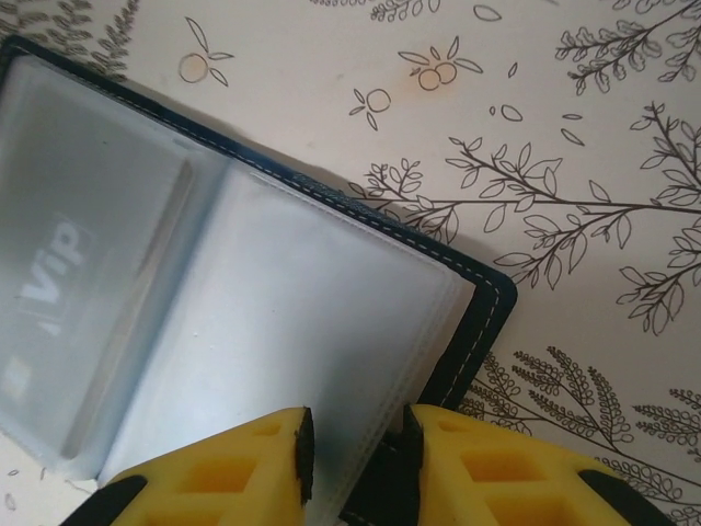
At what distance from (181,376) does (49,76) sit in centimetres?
9.2

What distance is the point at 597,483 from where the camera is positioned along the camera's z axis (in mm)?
60

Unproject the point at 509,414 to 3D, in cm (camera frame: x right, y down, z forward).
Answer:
(3.6, 3.5, 9.8)

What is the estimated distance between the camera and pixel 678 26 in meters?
0.09

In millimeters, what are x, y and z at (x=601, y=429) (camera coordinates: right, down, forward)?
(55, 37, 93)

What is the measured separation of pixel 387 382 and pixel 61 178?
0.332 feet

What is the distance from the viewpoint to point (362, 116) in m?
0.10

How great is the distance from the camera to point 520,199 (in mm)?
96

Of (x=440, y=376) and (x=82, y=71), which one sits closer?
(x=440, y=376)

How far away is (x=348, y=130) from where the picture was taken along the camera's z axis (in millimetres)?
105

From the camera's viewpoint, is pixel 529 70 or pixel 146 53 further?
pixel 146 53

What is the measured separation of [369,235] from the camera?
0.10m

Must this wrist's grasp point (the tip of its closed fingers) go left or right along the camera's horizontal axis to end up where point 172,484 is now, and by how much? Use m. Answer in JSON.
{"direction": "left", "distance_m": 0.028}

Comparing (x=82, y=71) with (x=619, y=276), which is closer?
(x=619, y=276)

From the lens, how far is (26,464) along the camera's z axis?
132mm

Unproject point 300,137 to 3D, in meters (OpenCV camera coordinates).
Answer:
(-0.013, -0.031, 0.108)

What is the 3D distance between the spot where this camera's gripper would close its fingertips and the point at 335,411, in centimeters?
0.8

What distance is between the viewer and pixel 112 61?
0.395 feet

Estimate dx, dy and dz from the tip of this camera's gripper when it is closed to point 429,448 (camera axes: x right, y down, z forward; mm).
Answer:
(12, -4, -20)

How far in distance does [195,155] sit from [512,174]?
0.250 feet

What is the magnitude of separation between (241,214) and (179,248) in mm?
19

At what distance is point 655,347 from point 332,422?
0.238 ft

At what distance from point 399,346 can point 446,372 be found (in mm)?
13

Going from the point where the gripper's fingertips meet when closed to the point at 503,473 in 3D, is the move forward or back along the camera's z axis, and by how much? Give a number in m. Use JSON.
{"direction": "back", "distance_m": 0.021}

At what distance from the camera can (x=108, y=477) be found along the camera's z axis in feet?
0.38
